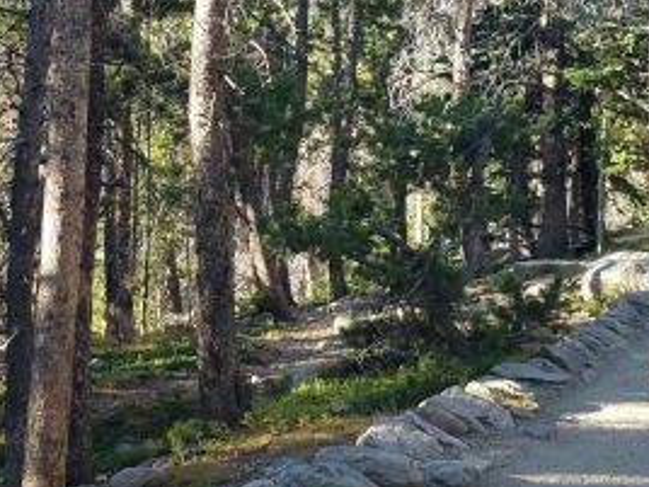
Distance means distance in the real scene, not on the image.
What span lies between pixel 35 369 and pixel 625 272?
47.0ft

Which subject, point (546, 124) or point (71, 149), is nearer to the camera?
point (71, 149)

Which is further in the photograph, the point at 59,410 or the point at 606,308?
the point at 606,308

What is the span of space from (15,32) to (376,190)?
202 inches

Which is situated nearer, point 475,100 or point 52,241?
point 52,241

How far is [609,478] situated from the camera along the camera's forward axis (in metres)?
9.22

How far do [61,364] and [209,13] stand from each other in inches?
197

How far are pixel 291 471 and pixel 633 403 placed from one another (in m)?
4.94

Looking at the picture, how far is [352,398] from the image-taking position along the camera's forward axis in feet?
39.1

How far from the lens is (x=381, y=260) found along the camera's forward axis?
1343 centimetres

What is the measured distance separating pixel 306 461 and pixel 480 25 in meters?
18.7

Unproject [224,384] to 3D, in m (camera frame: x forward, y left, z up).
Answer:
(12.09, 0.96, -1.32)

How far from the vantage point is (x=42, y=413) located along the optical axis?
6.76 metres

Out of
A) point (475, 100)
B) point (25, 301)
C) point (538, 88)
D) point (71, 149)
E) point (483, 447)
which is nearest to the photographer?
point (71, 149)

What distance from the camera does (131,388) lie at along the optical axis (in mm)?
16574

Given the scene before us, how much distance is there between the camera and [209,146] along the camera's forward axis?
1121 centimetres

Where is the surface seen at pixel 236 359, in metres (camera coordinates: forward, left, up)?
(12.26, 0.85, -1.11)

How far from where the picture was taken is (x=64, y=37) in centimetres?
660

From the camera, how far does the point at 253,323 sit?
2326cm

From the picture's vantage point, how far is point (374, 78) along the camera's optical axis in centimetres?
3116

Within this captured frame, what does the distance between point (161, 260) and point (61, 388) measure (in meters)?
39.2

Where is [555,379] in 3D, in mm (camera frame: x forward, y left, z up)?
(12754, -2269, -1327)

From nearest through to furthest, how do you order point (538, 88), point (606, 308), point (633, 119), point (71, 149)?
1. point (71, 149)
2. point (606, 308)
3. point (538, 88)
4. point (633, 119)
